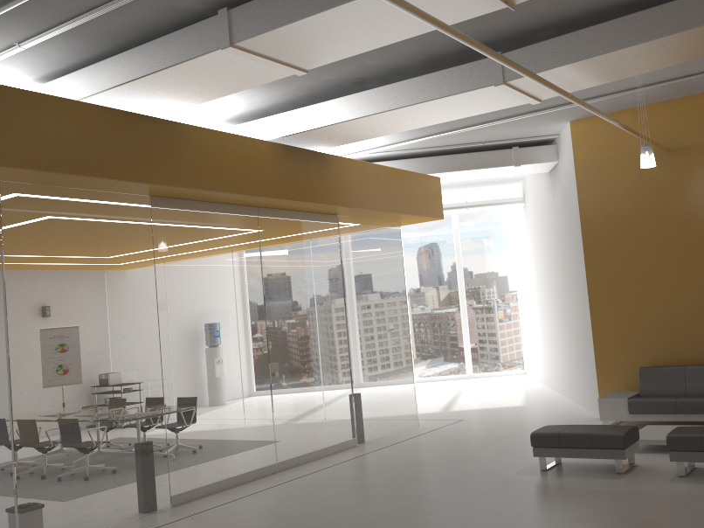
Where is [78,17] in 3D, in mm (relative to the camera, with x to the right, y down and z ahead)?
(-2284, -2052, 6495)

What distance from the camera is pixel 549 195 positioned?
46.1 ft

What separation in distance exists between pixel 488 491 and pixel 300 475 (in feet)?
8.45

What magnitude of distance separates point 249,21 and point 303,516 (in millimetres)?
4434

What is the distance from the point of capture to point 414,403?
40.3ft

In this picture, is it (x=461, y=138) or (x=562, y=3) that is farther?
(x=461, y=138)

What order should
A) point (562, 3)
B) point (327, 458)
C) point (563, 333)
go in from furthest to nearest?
point (563, 333), point (327, 458), point (562, 3)

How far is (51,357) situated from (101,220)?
4.76 feet

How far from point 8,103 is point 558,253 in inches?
385

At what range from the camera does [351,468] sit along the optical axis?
30.5ft

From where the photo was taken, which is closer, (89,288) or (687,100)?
(89,288)

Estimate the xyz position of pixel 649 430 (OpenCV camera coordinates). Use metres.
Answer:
(3.57, 2.00, 9.25)

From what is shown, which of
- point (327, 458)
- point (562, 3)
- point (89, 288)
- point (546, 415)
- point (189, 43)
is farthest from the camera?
point (546, 415)

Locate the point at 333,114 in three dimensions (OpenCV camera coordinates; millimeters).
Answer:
(-216, -1720, 8951)

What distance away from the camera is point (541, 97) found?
8435 millimetres

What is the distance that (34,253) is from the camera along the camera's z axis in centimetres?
713

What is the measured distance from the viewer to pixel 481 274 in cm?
1978

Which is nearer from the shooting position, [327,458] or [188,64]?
[188,64]

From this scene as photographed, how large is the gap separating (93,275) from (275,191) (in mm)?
2510

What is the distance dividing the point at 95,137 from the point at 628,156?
25.0ft

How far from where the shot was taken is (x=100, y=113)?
7297mm

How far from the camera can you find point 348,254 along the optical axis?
1123 cm

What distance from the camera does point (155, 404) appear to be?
8.06 meters
